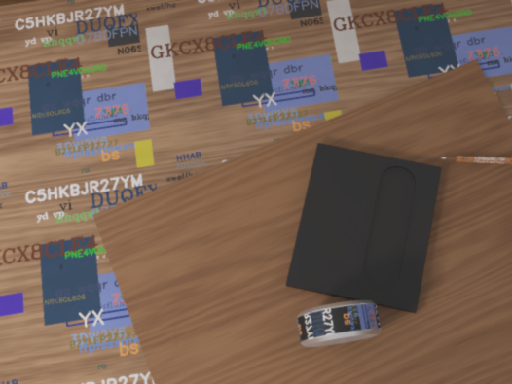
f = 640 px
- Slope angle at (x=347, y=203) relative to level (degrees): 0
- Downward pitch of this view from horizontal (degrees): 72
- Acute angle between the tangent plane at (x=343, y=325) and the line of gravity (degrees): 88
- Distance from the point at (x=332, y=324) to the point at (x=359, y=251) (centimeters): 12
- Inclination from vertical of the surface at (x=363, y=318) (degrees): 56
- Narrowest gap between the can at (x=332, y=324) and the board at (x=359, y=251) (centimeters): 1
